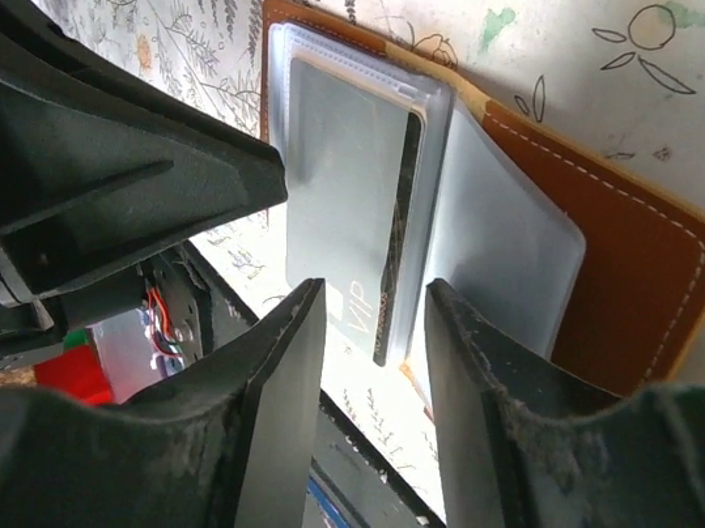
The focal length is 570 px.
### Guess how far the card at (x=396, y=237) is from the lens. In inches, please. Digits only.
6.4

